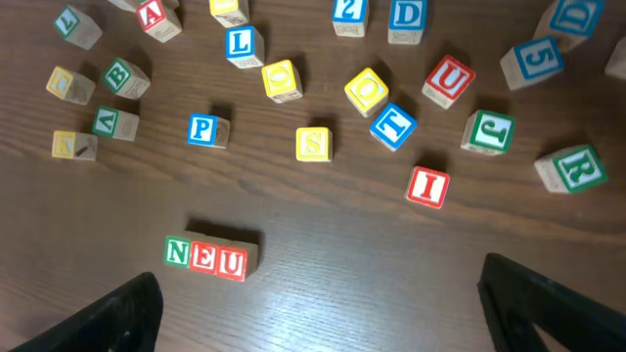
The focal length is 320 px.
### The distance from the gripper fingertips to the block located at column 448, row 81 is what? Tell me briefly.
24 centimeters away.

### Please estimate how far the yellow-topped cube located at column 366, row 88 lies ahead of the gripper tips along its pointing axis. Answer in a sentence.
The yellow-topped cube located at column 366, row 88 is 22 centimeters ahead.

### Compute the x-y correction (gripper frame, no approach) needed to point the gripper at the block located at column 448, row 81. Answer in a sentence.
Go 12 centimeters right and 3 centimeters up.

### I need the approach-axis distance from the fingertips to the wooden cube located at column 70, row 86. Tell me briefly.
Around 29 centimeters to go.

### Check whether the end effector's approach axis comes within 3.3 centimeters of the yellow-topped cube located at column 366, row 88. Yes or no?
no

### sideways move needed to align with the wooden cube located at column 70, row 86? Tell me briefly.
27 centimeters left, roughly.

